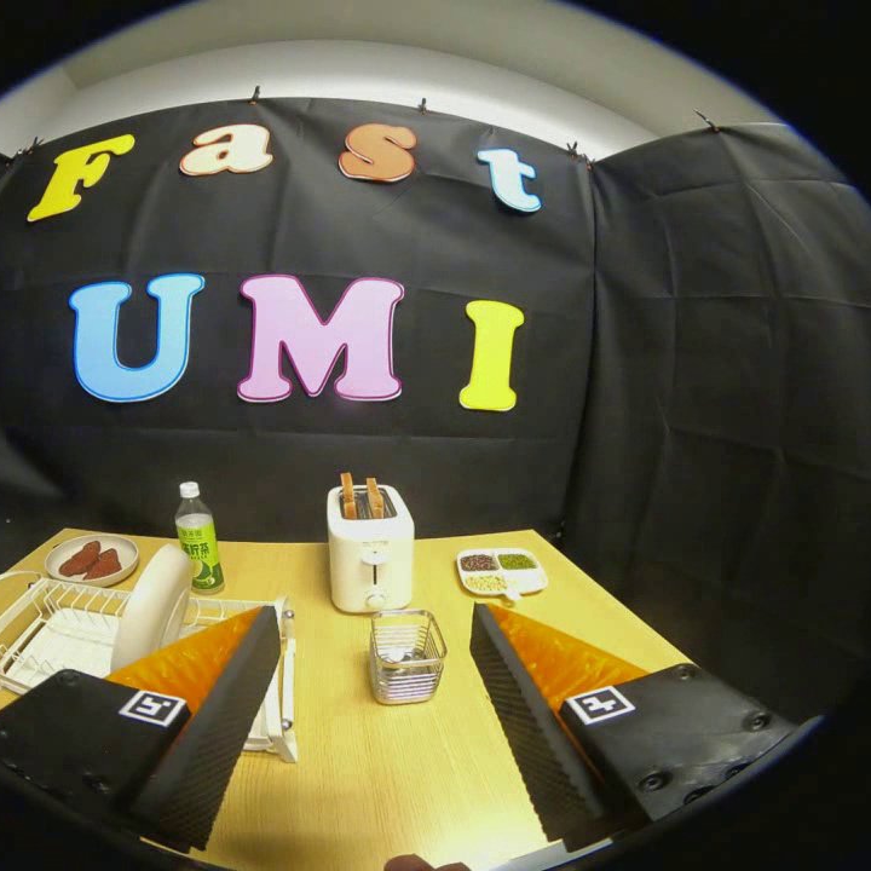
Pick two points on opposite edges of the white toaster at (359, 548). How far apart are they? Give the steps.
True span ~ 11.4 cm
Endpoints: (329, 550), (413, 547)
Span in the image = sqrt((413 - 329)**2 + (550 - 547)**2) = 84 px
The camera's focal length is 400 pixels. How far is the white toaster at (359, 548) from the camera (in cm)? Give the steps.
Depth = focal length * true span / span in the image = 400 * 11.4 / 84 = 54.3 cm
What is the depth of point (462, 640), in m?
0.49
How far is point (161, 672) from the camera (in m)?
0.08
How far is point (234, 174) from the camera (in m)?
0.65
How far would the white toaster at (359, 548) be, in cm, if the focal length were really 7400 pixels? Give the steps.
Depth = focal length * true span / span in the image = 7400 * 11.4 / 84 = 1004.3 cm
